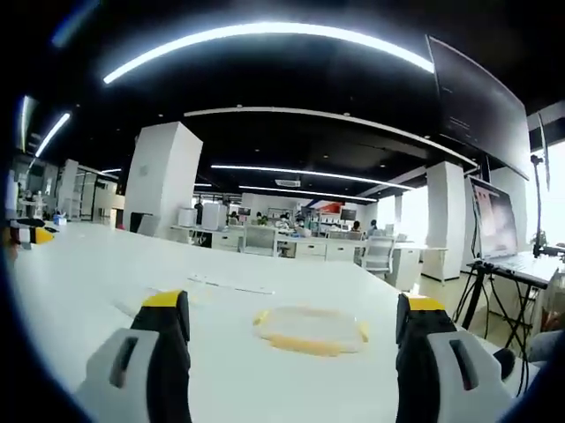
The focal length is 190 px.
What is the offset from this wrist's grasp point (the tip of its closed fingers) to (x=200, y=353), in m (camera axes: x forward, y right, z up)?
(0.070, -0.153, -0.157)

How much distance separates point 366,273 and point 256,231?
178.0 centimetres

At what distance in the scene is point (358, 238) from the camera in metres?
4.38

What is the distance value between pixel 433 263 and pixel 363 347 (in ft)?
13.80

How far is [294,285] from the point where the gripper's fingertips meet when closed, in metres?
0.52

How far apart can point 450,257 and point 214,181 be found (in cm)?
649.7

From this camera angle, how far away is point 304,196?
5228 mm

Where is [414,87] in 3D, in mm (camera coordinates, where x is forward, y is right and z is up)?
(1735, 1697, 1792)

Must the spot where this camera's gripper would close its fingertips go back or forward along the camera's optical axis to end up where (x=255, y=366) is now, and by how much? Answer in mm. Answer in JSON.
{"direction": "forward", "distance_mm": 72}

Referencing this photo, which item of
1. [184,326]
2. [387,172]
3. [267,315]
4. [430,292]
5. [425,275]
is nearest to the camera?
[184,326]

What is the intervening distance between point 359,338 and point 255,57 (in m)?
2.69

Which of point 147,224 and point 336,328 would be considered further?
point 147,224

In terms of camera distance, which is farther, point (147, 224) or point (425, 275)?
point (425, 275)

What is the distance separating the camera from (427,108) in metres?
2.05

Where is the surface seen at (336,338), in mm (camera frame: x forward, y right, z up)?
(290, 82, -236)

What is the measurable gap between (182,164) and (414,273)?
4.58 meters

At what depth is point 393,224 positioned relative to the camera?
5240mm

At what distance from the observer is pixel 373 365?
0.20 m

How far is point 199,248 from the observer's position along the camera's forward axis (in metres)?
1.06

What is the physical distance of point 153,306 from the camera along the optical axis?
2.79 inches

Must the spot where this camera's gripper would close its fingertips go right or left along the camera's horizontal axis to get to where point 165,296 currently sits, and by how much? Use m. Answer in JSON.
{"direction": "left", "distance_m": 0.087}

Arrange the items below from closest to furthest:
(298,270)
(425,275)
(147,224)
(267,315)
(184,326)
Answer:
1. (184,326)
2. (267,315)
3. (298,270)
4. (147,224)
5. (425,275)

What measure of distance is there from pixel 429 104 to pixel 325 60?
175.6cm

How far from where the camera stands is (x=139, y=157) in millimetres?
2512

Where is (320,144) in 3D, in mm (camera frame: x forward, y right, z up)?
(3882, 581, 1544)

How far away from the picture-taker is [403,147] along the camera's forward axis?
131.05 inches

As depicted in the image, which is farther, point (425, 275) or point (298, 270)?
point (425, 275)
